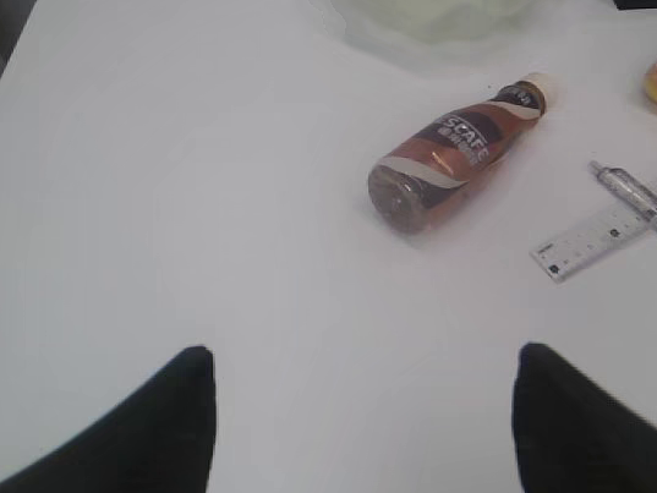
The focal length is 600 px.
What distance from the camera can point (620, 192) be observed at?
427 mm

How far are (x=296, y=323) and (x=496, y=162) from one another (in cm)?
17.4

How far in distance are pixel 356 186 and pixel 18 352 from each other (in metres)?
0.249

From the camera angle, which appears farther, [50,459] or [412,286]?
[412,286]

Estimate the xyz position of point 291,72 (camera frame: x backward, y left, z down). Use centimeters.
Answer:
(-52.9, 3.2, -15.3)

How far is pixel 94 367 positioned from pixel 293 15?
371 mm

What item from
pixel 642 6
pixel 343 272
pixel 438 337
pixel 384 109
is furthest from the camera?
pixel 642 6

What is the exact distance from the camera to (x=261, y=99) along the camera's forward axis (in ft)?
1.677

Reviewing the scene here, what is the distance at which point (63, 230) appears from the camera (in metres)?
0.443

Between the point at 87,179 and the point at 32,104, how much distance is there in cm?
10.8

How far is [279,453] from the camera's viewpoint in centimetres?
34.4

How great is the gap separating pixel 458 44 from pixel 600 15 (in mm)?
141

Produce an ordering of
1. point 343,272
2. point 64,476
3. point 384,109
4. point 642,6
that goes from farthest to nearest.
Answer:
point 642,6, point 384,109, point 343,272, point 64,476

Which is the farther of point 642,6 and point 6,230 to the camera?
point 642,6

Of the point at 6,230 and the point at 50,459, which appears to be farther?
the point at 6,230

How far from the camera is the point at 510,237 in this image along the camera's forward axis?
41.5cm

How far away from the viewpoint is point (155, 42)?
56.3 cm

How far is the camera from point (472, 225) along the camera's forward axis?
0.423 meters

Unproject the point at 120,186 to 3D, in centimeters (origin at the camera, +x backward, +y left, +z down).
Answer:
(-46.4, 15.7, -4.6)

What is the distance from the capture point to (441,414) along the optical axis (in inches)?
13.78

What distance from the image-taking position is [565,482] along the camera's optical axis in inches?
3.71

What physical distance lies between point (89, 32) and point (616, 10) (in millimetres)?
496

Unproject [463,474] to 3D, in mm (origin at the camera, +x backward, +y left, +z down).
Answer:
(-331, -73, 124)
